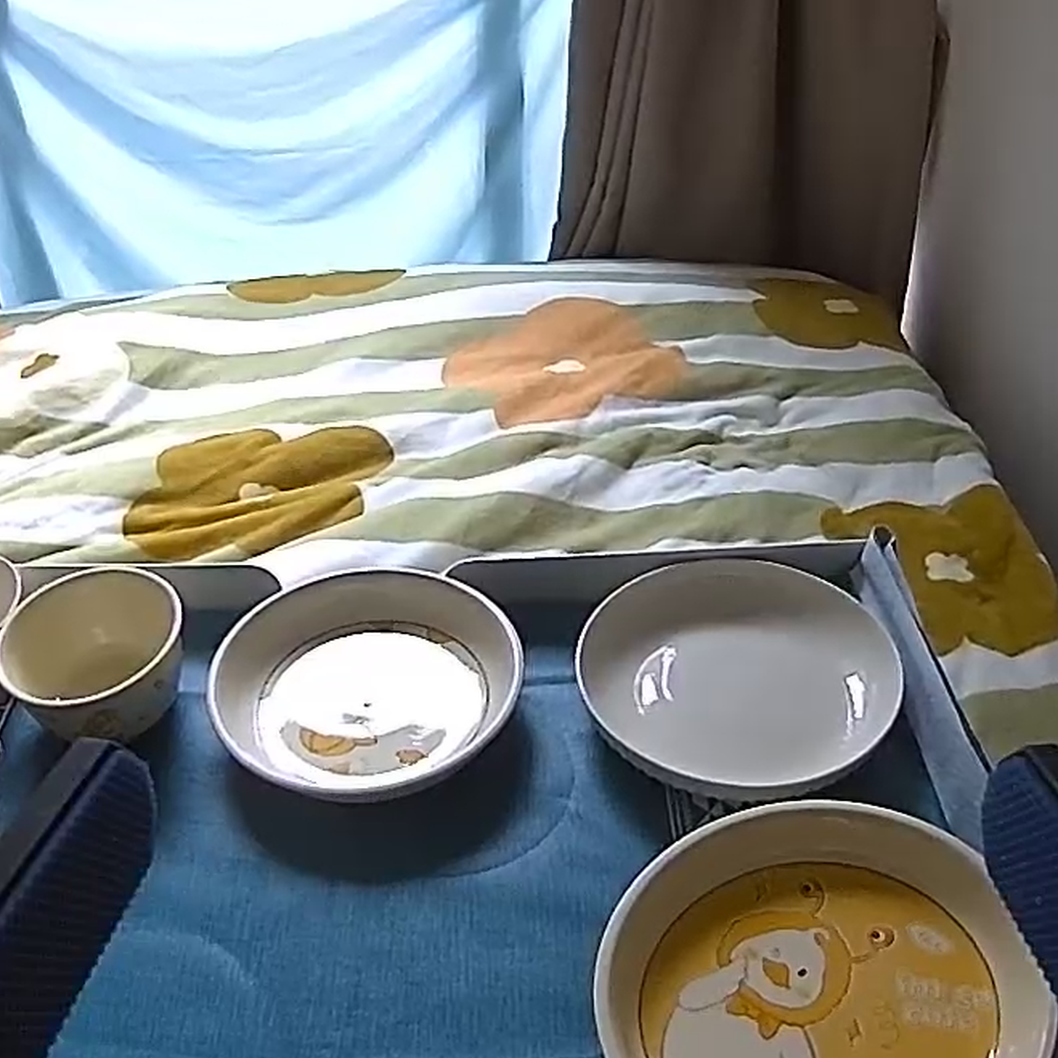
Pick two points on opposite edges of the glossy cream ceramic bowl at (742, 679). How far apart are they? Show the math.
Real size ≈ 17.2 cm
Edge pixels: (578, 681), (903, 681)
Size in pixels = 903 − 578 = 325 px
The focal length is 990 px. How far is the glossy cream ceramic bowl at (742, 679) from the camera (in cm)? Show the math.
Depth = focal length × real size / size in pixels = 990 × 17.2 / 325 = 52.4 cm
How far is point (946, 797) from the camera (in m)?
0.436
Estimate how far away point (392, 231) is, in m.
1.564
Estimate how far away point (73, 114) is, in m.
1.406
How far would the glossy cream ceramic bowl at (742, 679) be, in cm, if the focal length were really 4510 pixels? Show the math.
Depth = focal length × real size / size in pixels = 4510 × 17.2 / 325 = 238.7 cm
